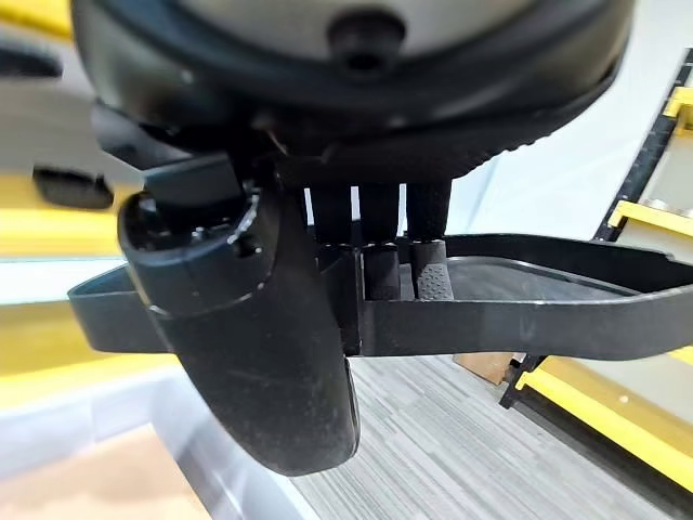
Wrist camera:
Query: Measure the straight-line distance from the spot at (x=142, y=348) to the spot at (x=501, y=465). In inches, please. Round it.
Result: 51
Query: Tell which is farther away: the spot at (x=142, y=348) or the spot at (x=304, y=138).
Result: spot at (x=142, y=348)
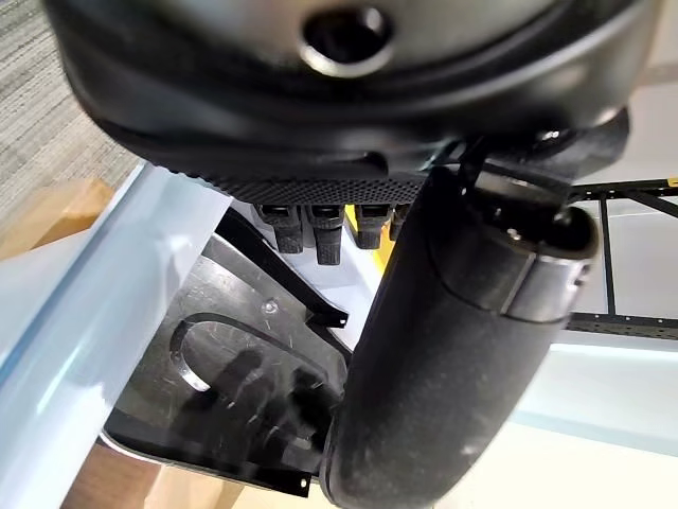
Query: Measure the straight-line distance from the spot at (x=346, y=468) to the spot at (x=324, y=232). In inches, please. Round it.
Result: 4
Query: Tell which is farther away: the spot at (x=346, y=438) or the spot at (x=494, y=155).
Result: spot at (x=346, y=438)
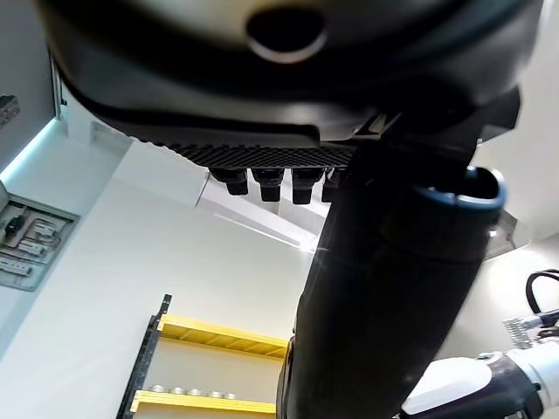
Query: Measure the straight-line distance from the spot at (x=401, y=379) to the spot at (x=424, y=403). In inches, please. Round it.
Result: 9
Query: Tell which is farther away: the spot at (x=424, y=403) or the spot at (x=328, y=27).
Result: spot at (x=424, y=403)
